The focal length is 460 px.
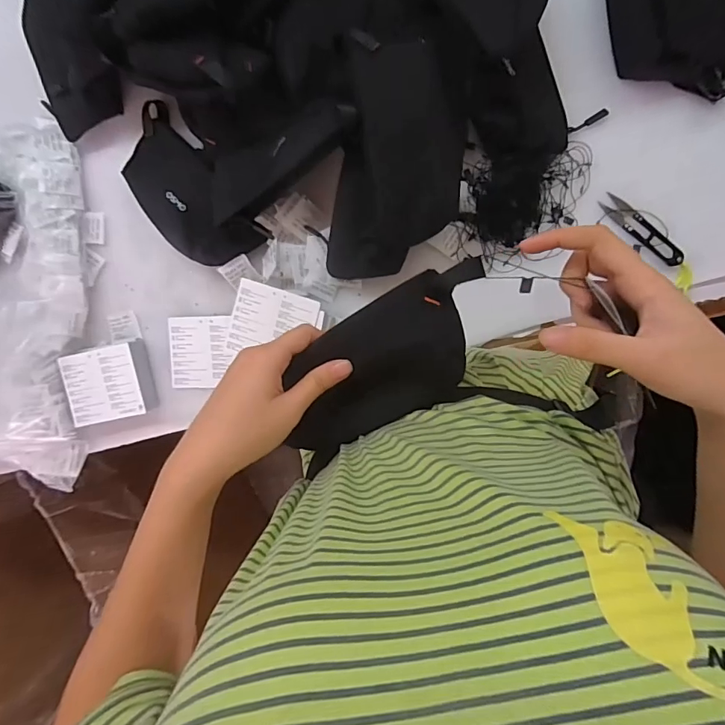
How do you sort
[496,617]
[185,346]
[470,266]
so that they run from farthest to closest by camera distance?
[185,346] → [470,266] → [496,617]

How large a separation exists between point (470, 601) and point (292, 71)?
1.634ft

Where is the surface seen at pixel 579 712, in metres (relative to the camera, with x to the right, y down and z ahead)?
(0.075, 0.119, 0.163)

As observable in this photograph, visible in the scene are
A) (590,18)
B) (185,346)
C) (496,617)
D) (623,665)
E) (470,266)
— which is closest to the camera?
(623,665)

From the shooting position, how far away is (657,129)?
0.45 metres

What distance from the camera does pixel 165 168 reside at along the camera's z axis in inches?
21.00

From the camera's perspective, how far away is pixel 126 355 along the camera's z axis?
0.58 m

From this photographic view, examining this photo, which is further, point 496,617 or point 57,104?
point 57,104

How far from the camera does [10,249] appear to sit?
1.945 feet

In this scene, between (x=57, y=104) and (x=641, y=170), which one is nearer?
(x=641, y=170)

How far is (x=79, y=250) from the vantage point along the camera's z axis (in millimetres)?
586

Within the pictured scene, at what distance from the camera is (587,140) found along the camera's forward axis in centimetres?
46.0

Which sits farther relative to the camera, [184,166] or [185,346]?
[185,346]

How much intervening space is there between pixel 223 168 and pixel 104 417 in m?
0.34

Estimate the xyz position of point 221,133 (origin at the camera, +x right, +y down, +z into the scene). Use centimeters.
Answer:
(-15.5, -25.9, 50.0)

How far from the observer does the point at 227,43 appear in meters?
0.45

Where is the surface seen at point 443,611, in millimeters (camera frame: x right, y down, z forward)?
(34, 101, 196)

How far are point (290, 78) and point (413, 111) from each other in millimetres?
162

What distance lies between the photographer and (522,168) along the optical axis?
1.523ft

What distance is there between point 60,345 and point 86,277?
0.09 m

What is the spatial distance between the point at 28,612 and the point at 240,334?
1116 mm

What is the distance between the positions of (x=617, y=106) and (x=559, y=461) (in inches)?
15.87

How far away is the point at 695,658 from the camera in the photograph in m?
0.16
